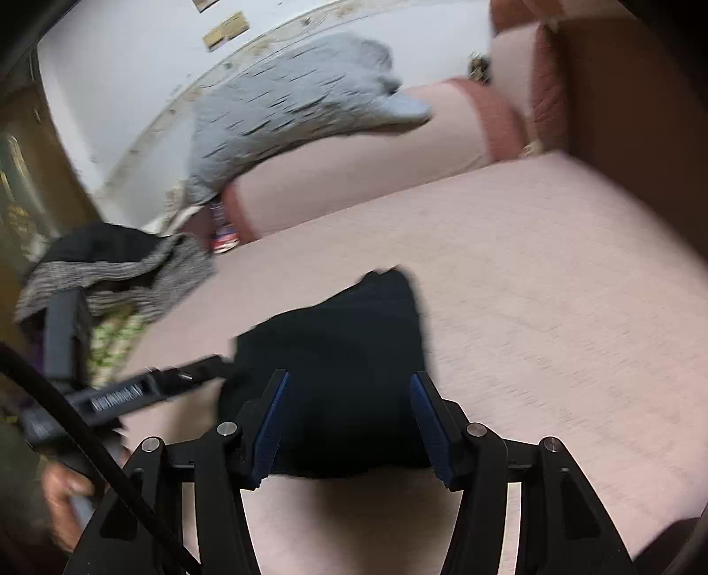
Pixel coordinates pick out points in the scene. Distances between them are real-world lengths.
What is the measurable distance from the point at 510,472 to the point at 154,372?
0.625 feet

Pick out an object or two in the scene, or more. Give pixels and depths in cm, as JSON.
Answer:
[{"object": "pants", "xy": [336, 354], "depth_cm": 21.5}]

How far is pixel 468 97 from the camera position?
1.506 feet

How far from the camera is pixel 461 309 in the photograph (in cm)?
26.0

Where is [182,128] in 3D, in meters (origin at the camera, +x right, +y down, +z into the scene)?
(-0.661, -0.687, 0.760)

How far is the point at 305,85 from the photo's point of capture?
47.6cm

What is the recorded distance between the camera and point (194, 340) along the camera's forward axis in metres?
0.425

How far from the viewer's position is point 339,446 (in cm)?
17.0

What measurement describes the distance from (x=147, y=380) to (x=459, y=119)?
0.677m

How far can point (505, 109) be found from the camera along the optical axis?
0.452 meters

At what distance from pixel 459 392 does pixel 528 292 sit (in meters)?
0.130

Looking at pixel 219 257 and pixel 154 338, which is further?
pixel 219 257

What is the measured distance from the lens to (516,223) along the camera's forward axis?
1.042 ft

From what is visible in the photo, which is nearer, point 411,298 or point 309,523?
point 309,523

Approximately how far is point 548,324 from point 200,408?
40.3cm

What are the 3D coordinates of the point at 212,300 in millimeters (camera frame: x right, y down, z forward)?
(-283, -5, 513)

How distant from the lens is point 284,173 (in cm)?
61.0

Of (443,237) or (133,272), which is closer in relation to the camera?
(443,237)
